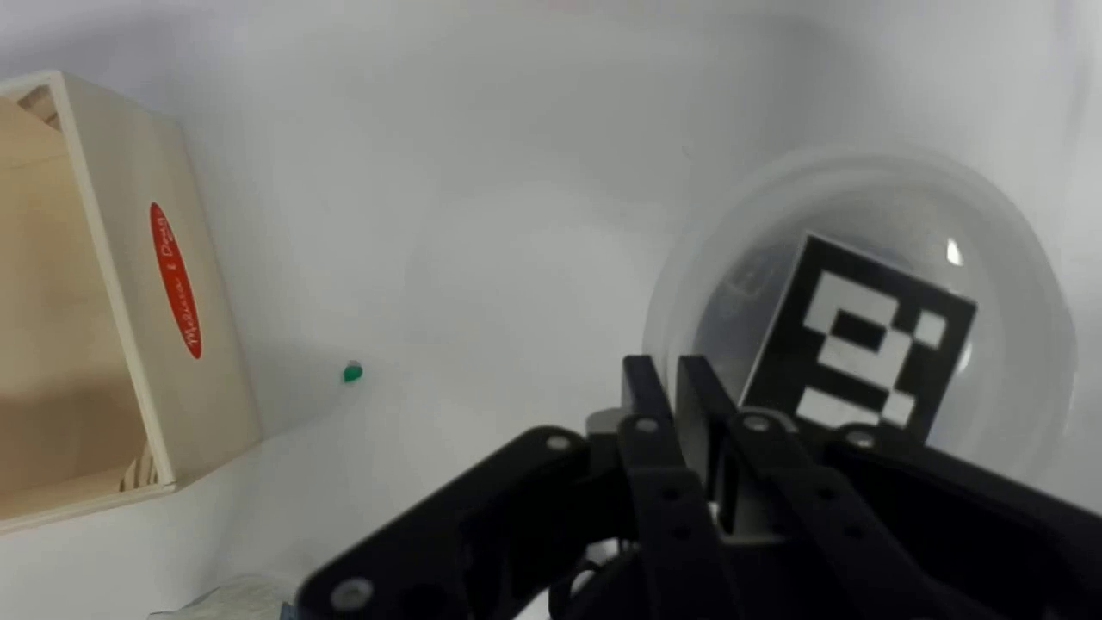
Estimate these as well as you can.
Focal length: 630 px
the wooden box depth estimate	10 inches
